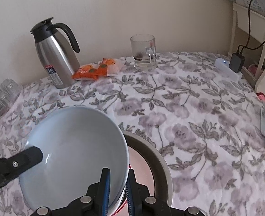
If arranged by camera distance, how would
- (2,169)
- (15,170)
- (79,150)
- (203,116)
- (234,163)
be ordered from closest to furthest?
(2,169) < (15,170) < (79,150) < (234,163) < (203,116)

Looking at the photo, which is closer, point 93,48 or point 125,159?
point 125,159

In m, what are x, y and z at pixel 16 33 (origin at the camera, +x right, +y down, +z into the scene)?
(-0.507, -0.387, 0.425)

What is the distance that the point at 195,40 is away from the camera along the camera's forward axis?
21.53 inches

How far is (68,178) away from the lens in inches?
5.02

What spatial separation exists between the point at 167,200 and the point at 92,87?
410mm

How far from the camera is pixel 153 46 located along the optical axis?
0.428 metres

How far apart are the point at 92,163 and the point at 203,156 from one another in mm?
245

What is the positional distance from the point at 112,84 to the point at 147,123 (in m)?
0.185

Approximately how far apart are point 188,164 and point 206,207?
0.101m

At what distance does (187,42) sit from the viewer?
1.834 ft

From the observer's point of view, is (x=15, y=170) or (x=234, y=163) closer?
(x=15, y=170)

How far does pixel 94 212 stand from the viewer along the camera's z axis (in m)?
0.058

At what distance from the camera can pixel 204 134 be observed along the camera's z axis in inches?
11.98

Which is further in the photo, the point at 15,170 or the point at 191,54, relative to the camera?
the point at 191,54

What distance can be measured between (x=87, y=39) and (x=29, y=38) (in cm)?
28.2

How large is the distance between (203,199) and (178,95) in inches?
10.78

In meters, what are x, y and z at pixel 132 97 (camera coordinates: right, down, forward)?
(0.000, -0.031, 0.410)

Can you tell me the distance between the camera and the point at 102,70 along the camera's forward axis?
47.1cm

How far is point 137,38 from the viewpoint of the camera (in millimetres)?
454

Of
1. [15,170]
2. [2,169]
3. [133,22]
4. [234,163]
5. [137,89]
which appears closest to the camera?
[2,169]

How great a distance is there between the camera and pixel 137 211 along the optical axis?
61 millimetres

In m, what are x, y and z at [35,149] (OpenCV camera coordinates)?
(-0.099, 0.039, 0.116)
